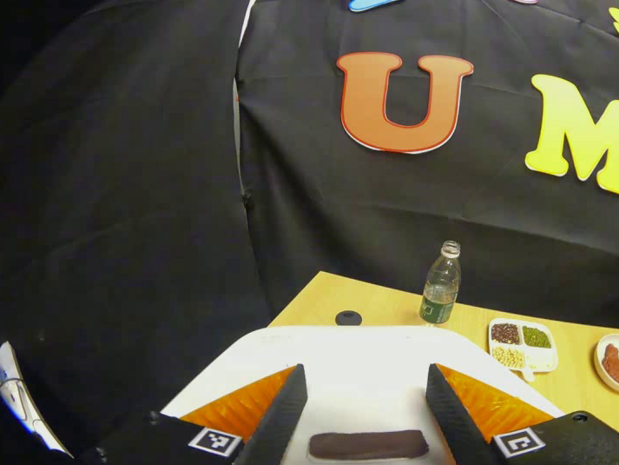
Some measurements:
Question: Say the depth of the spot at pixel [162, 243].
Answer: 64.9 cm

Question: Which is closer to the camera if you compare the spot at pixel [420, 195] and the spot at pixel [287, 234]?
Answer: the spot at pixel [420, 195]

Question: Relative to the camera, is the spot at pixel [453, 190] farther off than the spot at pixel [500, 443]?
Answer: yes

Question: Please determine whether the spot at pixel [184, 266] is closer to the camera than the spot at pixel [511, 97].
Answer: no

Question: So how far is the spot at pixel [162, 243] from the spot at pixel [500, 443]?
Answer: 74.8 cm

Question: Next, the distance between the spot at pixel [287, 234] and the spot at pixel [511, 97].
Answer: 69.9 cm

